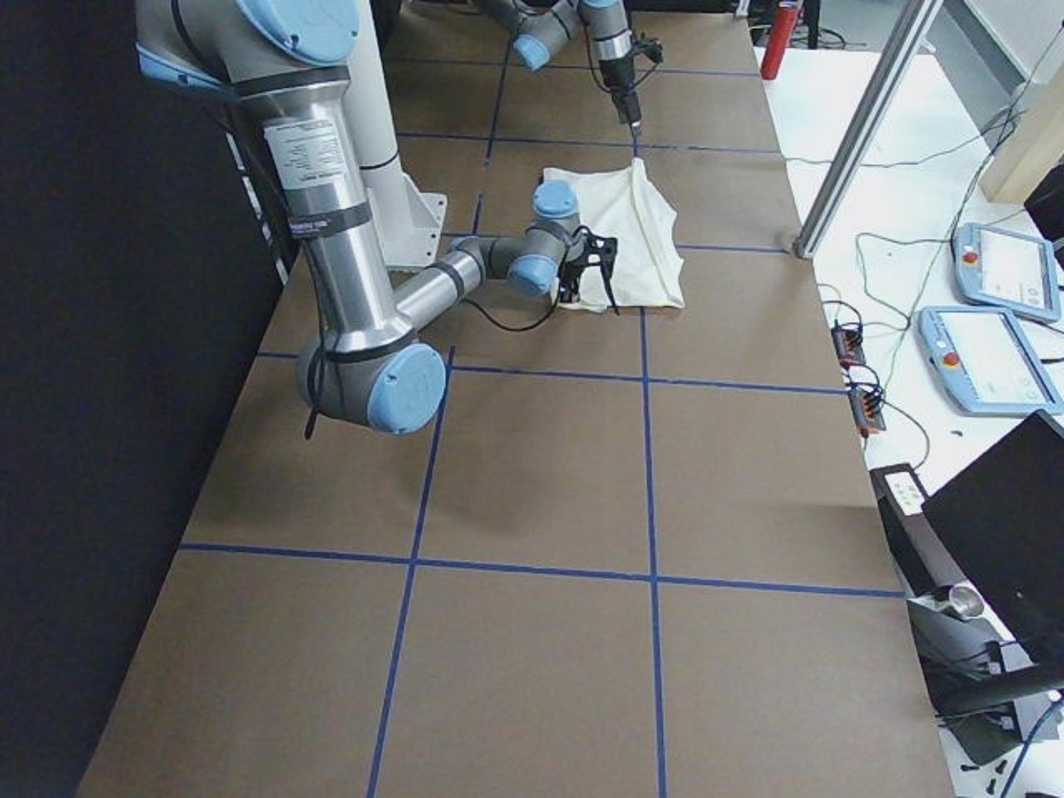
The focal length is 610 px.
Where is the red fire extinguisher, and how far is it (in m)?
(782, 27), 1.962 m
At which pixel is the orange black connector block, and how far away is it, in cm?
(848, 343), 137.5 cm
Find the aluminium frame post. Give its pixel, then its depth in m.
(843, 185), 1.260 m
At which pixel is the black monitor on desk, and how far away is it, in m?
(999, 517), 0.874 m
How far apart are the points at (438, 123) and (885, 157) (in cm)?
133.3
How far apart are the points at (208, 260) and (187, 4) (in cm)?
62.4
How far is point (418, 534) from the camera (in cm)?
104.8
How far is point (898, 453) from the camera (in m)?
1.256
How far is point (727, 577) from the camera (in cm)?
100.3
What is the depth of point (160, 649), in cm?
93.9
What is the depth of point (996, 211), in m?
1.695
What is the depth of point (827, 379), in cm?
123.2
